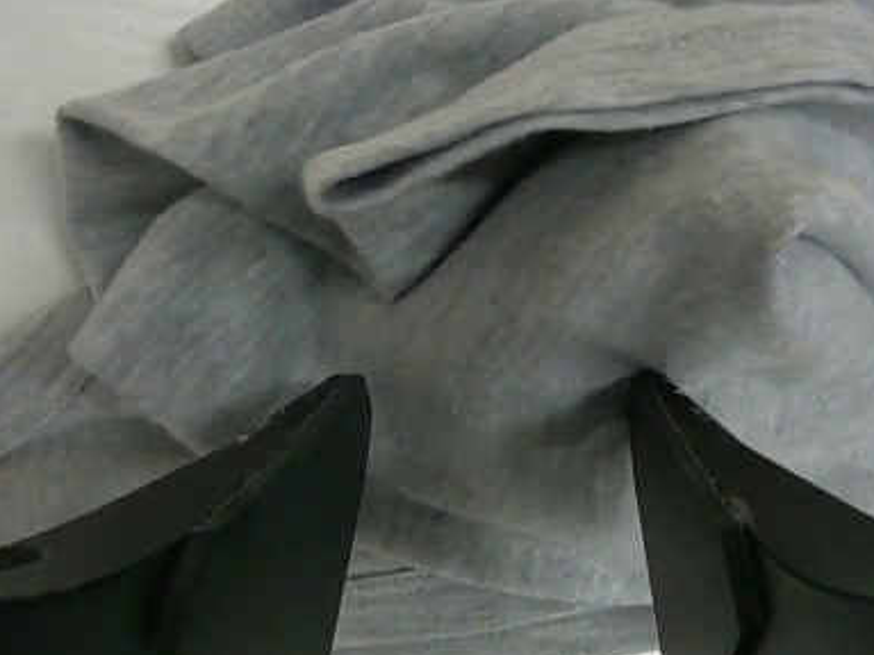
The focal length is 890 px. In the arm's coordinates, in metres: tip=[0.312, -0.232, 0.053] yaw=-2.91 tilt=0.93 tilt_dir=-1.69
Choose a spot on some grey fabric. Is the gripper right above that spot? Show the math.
Grey fabric: pixel (588, 205)
Where the gripper would land: (494, 397)
Error right in the picture ≈ 0.007 m
Error up in the picture ≈ 0.031 m
Picture right, in the arm's axes = (cos(yaw), sin(yaw)) = (cos(-2.91), sin(-2.91)) = (-0.973, -0.230)
Picture up, in the arm's axes = (-sin(yaw), cos(yaw)) = (0.230, -0.973)
Move = error right × picture right + error up × picture up = 0.007 × (-0.973, -0.230) + 0.031 × (0.230, -0.973) = (0.000, -0.032) m
New position = tip + move = (0.312, -0.232) + (0.000, -0.032) = (0.312, -0.264) m
Distance to move = √(0.000² + (-0.032)²) = 0.032 m
Lined up (within 0.02 m)? 0.032 ≥ 0.02, so no
